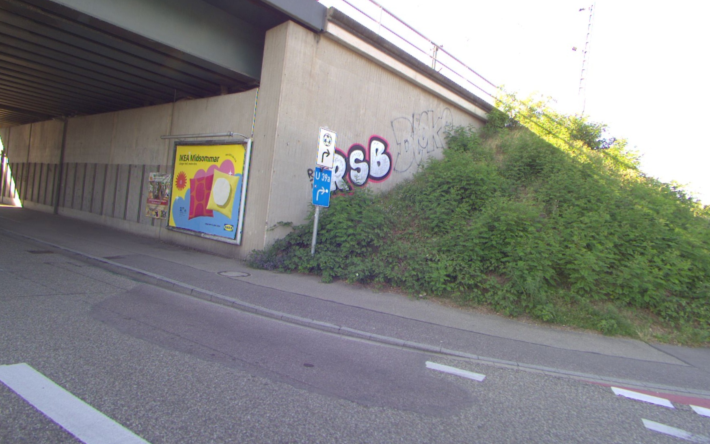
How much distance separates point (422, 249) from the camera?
31.6 ft

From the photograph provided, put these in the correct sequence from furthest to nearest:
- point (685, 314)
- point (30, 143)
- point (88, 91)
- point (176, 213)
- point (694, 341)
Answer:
1. point (30, 143)
2. point (88, 91)
3. point (176, 213)
4. point (685, 314)
5. point (694, 341)

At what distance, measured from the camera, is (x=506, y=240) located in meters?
8.82

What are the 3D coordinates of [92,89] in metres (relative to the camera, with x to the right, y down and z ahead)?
(-9.57, -4.66, 14.81)

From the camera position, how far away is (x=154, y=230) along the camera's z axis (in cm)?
1373

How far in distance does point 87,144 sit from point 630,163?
70.9ft

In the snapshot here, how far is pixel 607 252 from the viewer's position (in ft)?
25.9

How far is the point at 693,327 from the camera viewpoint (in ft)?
24.5

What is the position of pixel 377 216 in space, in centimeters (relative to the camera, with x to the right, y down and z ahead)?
(64, -15, 1107)

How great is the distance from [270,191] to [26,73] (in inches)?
410

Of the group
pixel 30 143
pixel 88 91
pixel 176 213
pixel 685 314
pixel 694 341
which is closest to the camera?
pixel 694 341

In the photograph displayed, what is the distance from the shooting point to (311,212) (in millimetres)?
11049

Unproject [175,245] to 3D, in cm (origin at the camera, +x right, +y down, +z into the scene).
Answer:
(-567, 71, 1275)

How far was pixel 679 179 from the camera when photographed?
458 inches

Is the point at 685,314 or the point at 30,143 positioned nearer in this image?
the point at 685,314

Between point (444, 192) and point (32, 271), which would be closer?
point (32, 271)

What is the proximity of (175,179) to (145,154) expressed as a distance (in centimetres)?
258

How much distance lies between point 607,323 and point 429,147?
29.9 ft

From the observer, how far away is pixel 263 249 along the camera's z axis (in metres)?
10.3

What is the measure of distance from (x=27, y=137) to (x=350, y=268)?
24.0 metres

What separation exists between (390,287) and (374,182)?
5072 mm

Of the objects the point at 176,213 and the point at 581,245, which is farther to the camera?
the point at 176,213

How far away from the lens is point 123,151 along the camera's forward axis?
1548 cm
